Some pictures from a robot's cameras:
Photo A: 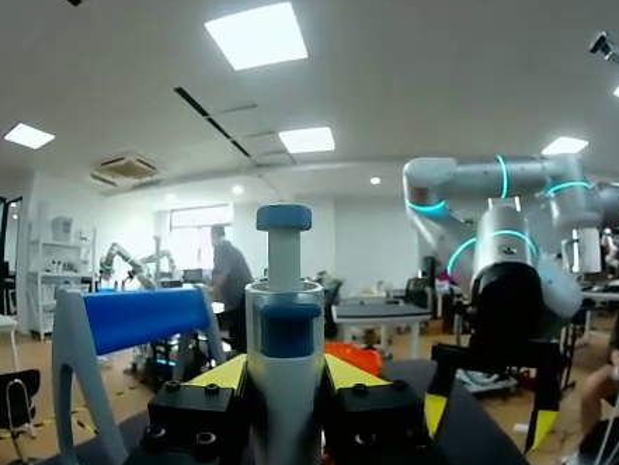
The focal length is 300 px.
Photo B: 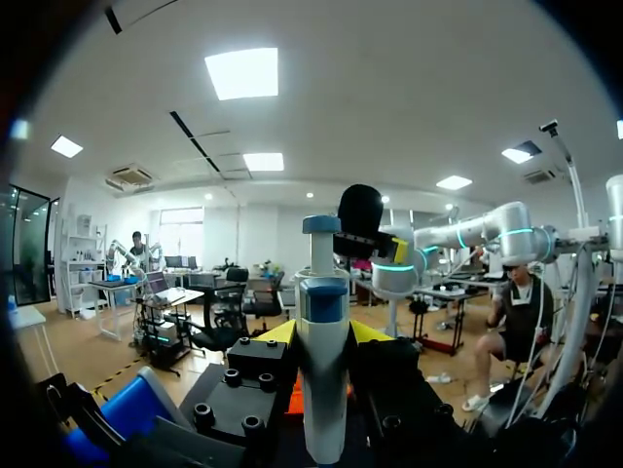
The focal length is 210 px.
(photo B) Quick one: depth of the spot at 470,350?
1.77 metres.

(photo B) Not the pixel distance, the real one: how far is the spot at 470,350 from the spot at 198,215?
6.44 metres.

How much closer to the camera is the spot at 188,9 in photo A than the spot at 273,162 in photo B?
1.58 metres.

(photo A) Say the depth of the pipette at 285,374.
0.09 metres.

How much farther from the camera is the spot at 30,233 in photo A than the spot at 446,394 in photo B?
1.86 metres.

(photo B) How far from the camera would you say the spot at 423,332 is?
2.68 metres.

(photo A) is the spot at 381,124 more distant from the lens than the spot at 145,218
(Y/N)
N.

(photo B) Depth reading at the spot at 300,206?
5.40 metres.

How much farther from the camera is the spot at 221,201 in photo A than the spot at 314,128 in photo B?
3.65 metres.

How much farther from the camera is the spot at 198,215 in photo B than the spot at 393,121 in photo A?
1.87 metres.

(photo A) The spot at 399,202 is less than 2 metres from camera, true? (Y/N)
N.

